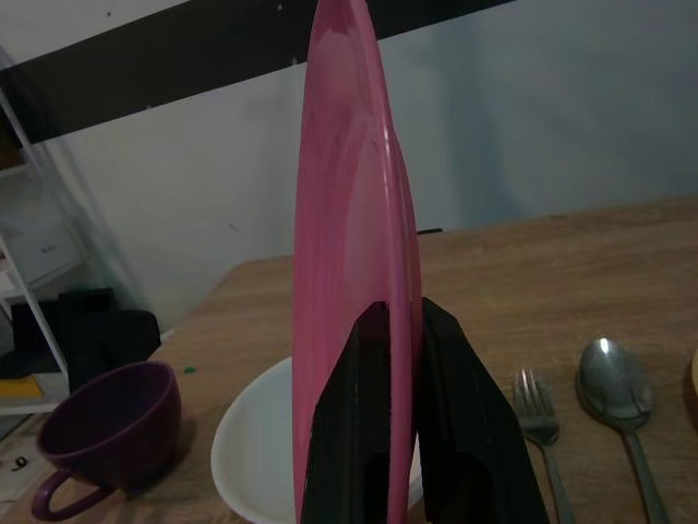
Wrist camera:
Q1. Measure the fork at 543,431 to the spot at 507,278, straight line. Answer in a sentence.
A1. A string stretched from the fork at 543,431 to the spot at 507,278 would measure 20.6 centimeters.

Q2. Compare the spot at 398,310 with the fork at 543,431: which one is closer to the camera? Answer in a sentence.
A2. Of the two, the spot at 398,310 and the fork at 543,431, the one nearest the camera is the spot at 398,310.

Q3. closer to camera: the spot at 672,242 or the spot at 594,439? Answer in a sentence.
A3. Comparing how far the spot at 672,242 and the spot at 594,439 are from the camera, the nearer is the spot at 594,439.

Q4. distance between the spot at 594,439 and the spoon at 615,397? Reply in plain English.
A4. Straight-line distance, the spot at 594,439 to the spoon at 615,397: 3.2 centimeters.

